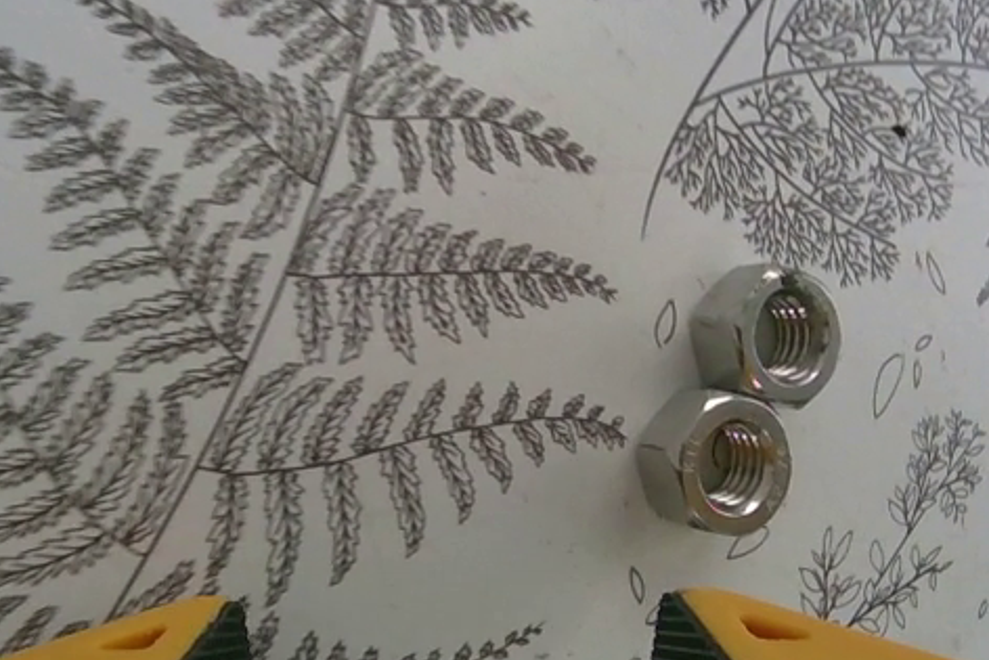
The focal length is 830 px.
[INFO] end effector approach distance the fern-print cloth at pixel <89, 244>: 16 mm
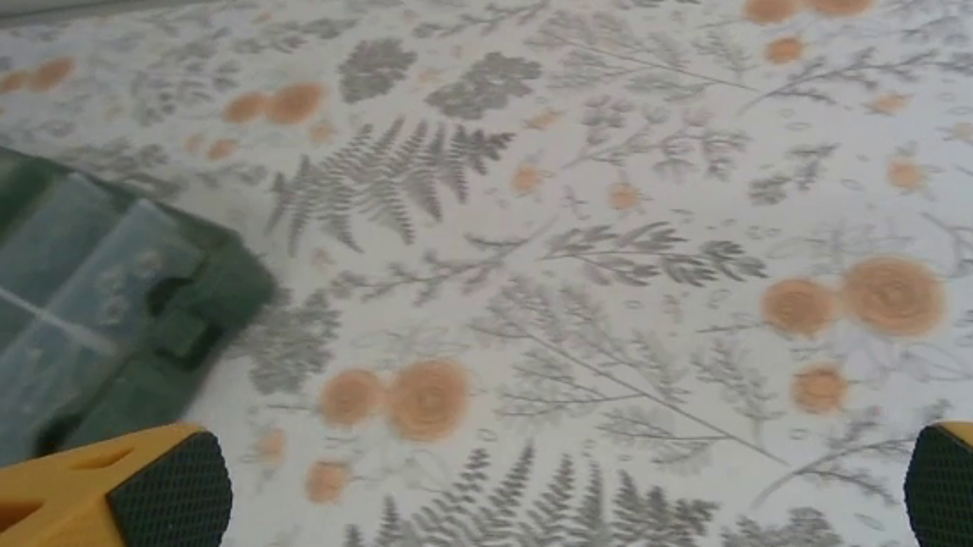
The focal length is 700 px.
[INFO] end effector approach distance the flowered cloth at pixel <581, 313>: 208 mm
